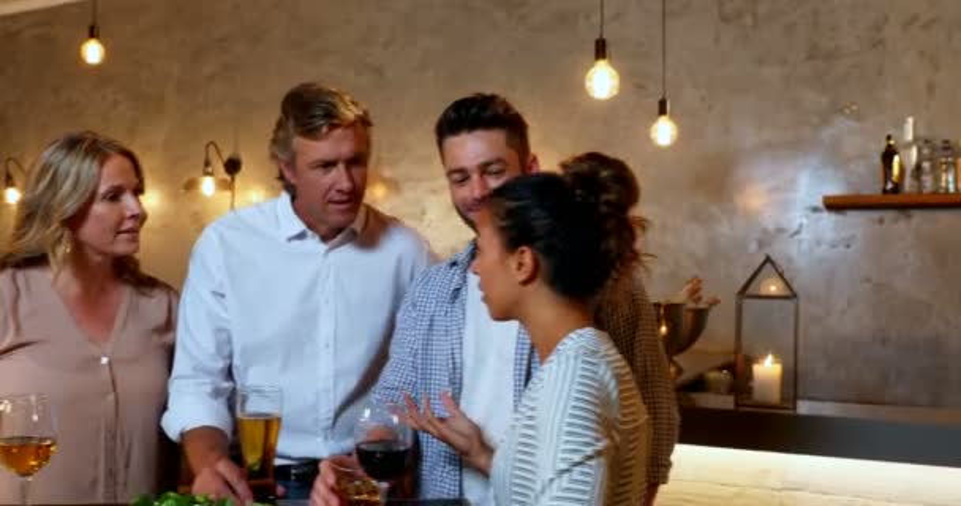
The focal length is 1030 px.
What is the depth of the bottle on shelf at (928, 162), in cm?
447.3
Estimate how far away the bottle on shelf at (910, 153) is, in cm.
449.2
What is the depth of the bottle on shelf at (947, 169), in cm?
441.0
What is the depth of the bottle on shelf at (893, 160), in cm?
445.7
